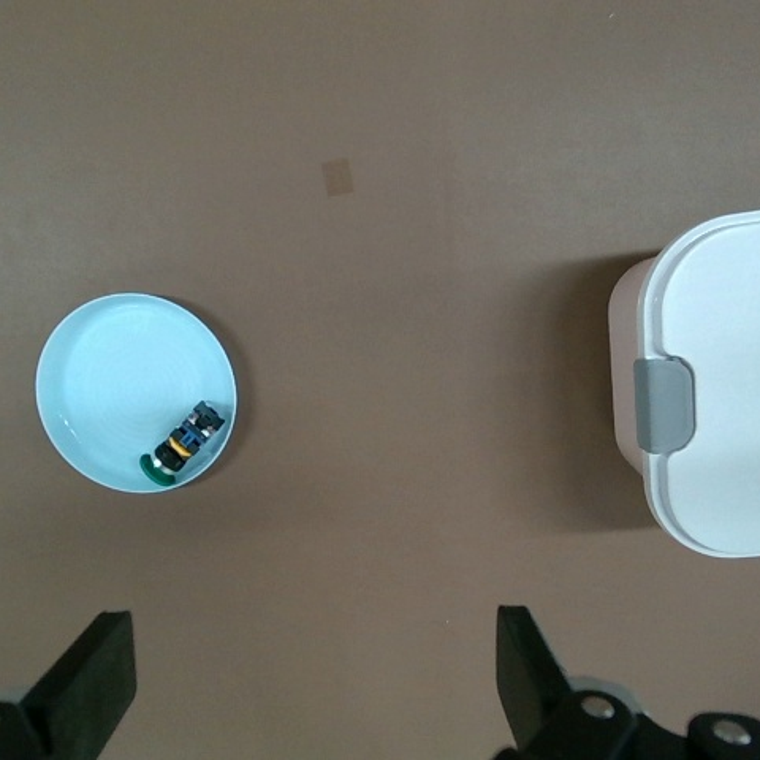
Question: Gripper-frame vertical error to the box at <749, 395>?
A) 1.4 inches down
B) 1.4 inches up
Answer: B

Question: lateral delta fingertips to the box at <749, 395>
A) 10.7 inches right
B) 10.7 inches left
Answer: A

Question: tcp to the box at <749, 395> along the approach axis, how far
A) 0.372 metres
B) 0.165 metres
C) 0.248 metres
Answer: C

